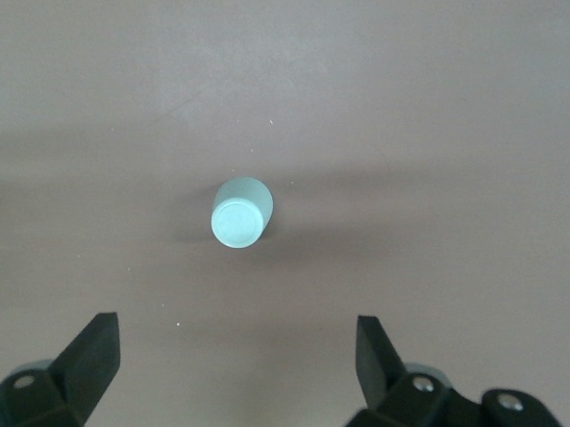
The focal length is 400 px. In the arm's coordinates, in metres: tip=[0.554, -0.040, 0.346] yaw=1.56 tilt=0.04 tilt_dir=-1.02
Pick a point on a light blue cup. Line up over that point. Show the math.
Light blue cup: at (243, 200)
Where the gripper would land: (265, 190)
Offset right in the picture ≈ -0.022 m
Offset up in the picture ≈ 0.001 m
Picture right, in the arm's axes = (cos(yaw), sin(yaw)) = (cos(1.56), sin(1.56)) = (0.011, 1.000)
Picture up, in the arm's axes = (-sin(yaw), cos(yaw)) = (-1.000, 0.011)
Move = offset right · picture right + offset up · picture up = -0.022 · (0.011, 1.000) + 0.001 · (-1.000, 0.011) = (-0.001, -0.022) m
Goal = tip + move = (0.554, -0.040) + (-0.001, -0.022) = (0.553, -0.062) m
Distance to move = √((-0.001)² + (-0.022)²) = 0.022 m
Lined up to begin with (within 0.02 m)? 0.022 ≥ 0.02, so no
